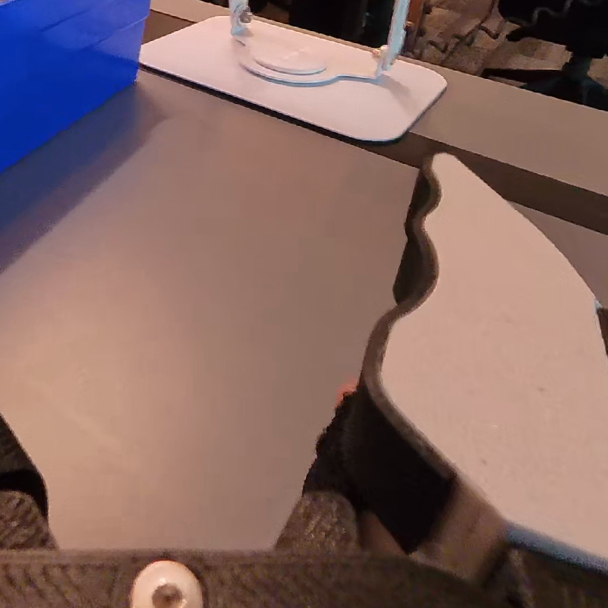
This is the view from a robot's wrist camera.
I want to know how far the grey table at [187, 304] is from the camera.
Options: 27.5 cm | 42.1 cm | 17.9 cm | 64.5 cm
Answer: 27.5 cm
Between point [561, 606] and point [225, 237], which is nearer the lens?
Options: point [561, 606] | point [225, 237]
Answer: point [561, 606]
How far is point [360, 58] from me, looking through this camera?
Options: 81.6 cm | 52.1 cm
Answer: 52.1 cm
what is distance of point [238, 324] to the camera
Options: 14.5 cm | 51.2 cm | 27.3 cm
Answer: 27.3 cm
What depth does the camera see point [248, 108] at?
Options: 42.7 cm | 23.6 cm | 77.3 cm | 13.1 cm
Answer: 42.7 cm
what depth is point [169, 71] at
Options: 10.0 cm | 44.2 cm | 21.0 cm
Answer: 44.2 cm
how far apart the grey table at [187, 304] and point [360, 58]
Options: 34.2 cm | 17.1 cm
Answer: 34.2 cm
